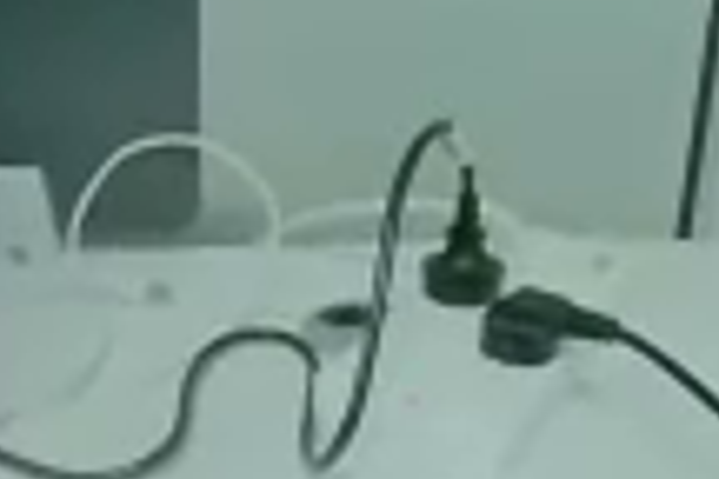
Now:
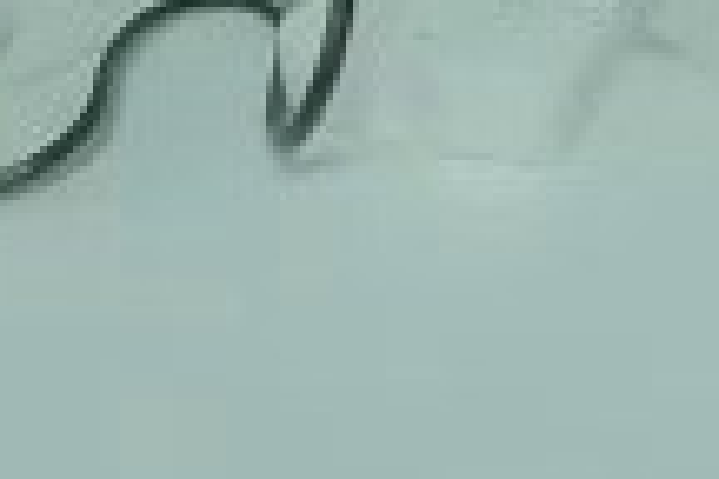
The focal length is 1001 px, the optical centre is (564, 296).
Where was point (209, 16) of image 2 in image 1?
[261, 349]
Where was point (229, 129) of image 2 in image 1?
[275, 446]
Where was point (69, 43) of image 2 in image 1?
[157, 361]
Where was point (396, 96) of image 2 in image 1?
[392, 444]
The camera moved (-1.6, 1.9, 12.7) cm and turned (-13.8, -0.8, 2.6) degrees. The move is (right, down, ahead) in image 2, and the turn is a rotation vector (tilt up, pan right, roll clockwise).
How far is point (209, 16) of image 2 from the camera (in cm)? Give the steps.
Same point in image 1: (261, 349)
Lens distortion: too large to triangulate
Estimated depth: about 34.6 cm
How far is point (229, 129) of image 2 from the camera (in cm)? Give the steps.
Same point in image 1: (275, 446)
Lens distortion: too large to triangulate
Estimated depth: about 28.3 cm
